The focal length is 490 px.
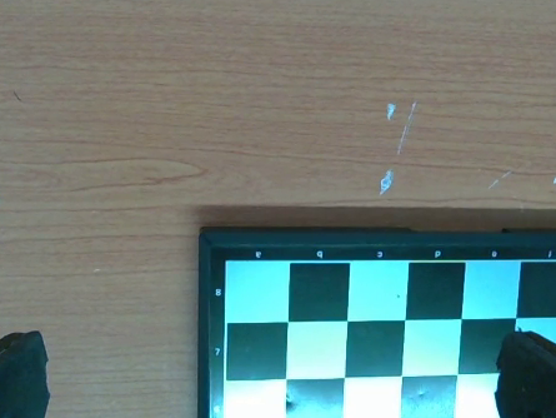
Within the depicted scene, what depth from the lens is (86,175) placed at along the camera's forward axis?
0.815 feet

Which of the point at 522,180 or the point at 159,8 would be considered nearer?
the point at 159,8

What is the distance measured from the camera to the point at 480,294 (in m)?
0.266

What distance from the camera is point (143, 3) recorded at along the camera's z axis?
0.239 metres

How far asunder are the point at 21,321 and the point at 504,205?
27.0cm

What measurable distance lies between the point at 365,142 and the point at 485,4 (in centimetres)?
9.8

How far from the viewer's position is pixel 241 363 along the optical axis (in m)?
0.256

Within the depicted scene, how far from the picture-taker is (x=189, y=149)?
0.828ft

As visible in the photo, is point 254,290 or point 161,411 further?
point 161,411

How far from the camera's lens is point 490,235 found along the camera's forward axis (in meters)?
0.263

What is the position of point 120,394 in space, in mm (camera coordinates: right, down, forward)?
(-86, 101, 268)

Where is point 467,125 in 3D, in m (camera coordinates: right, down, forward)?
(0.104, -0.046, 0.268)

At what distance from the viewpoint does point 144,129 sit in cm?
24.8

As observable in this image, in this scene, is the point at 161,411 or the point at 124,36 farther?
the point at 161,411

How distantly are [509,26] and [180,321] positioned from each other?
0.785ft

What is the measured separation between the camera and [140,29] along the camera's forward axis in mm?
240

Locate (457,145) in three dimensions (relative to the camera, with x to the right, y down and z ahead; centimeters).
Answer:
(9.9, -3.5, 26.9)

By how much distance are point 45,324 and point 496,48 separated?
0.932 ft

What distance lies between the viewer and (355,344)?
26.2 cm

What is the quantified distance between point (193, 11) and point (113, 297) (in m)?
0.154
